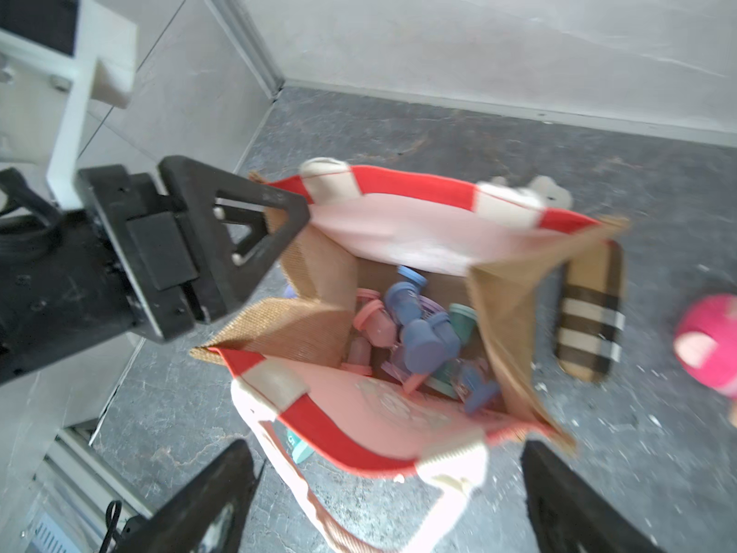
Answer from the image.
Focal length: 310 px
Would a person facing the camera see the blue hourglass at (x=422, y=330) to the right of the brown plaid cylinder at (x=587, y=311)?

yes

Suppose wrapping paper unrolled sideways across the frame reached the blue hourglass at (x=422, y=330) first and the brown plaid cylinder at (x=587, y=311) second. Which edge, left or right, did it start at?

left

